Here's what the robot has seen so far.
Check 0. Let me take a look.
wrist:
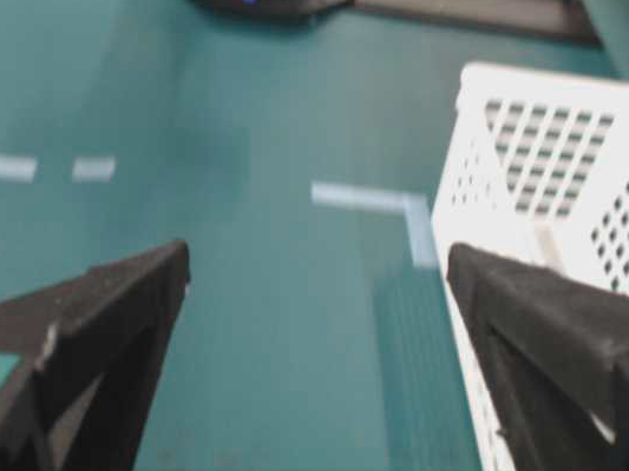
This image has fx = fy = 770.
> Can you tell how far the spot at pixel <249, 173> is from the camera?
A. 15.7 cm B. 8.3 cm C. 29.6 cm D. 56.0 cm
D.
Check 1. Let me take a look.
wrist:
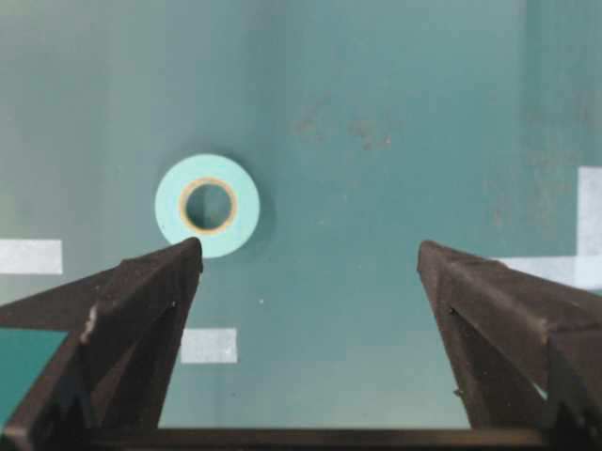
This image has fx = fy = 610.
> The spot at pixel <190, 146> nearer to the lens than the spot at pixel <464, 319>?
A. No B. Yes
A.
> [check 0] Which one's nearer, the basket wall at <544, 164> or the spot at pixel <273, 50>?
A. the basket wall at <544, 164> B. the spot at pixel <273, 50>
A.
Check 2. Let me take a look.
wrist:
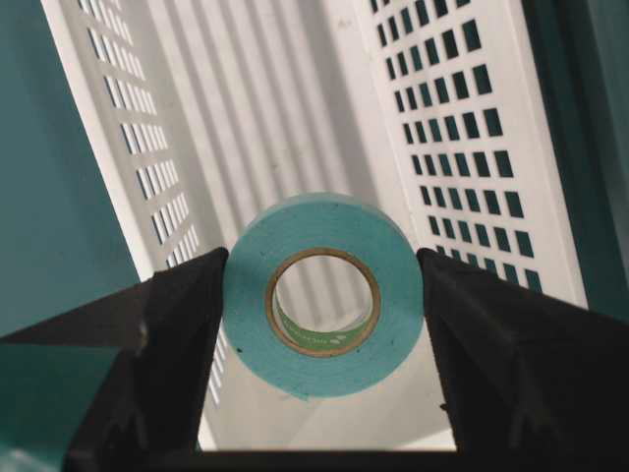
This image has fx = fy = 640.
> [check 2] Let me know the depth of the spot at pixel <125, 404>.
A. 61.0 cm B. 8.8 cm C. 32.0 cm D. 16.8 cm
B.
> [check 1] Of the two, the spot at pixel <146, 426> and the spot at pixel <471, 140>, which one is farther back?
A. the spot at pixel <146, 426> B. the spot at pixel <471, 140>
B.
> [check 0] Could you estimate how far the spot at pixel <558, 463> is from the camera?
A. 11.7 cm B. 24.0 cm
A.
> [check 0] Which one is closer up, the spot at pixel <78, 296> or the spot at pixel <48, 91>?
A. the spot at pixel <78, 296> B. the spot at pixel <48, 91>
A.
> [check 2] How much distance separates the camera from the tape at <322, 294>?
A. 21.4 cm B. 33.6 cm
B.
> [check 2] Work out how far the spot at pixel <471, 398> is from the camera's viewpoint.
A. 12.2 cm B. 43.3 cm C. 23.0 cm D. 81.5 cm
A.
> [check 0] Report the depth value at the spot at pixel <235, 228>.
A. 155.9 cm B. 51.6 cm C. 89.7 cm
B.
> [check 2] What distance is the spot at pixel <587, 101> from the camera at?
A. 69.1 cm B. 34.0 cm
B.
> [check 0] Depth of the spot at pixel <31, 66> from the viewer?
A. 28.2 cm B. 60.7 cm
B.
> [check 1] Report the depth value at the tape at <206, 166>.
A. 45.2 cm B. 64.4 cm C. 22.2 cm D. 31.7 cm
D.
